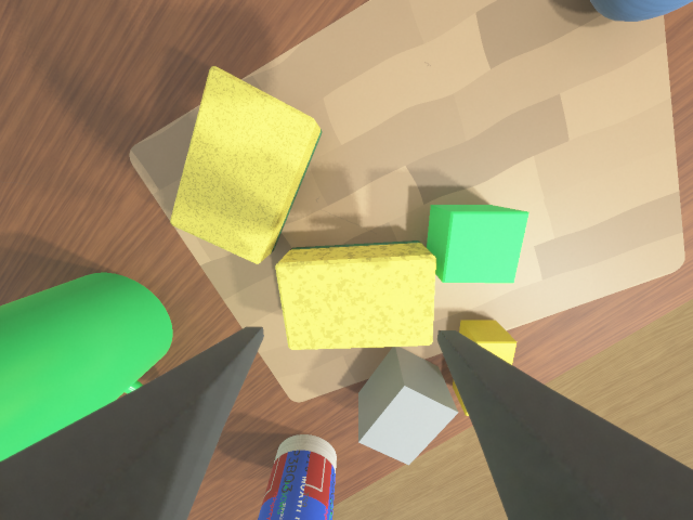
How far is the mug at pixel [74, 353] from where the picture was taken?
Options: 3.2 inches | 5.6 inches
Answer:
5.6 inches
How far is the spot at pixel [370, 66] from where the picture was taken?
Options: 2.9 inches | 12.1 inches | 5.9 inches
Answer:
5.9 inches
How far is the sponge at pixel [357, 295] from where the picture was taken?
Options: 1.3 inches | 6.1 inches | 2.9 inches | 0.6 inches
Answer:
6.1 inches
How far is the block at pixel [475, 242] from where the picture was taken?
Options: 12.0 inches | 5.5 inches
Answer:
5.5 inches
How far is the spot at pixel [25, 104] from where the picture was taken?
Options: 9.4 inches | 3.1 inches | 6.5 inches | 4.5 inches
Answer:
6.5 inches
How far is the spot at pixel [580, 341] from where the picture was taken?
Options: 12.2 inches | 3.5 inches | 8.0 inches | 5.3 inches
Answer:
8.0 inches
